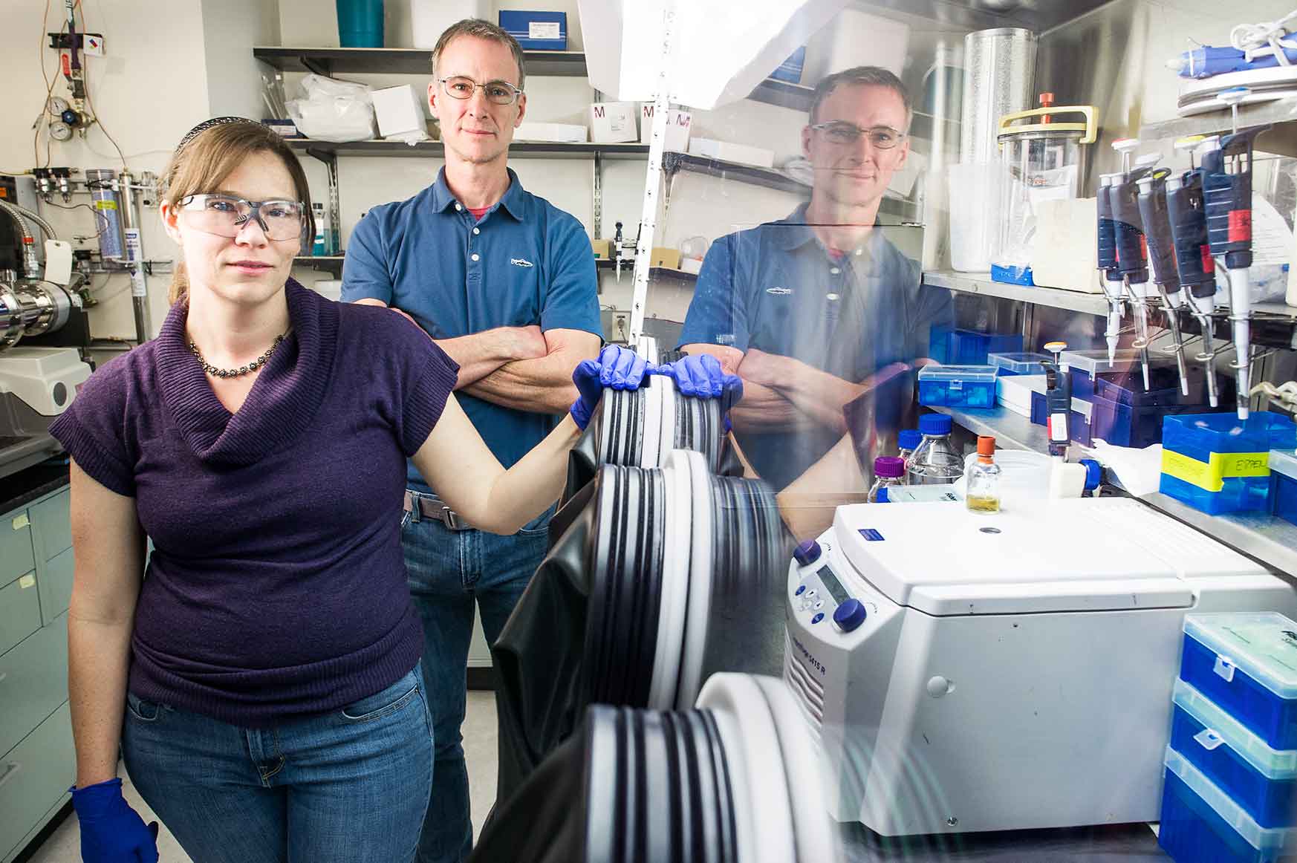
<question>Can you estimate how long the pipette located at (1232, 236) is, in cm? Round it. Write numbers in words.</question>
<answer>twenty-four centimetres</answer>
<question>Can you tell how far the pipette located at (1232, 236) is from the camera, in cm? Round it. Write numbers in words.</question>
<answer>eighty-seven centimetres</answer>
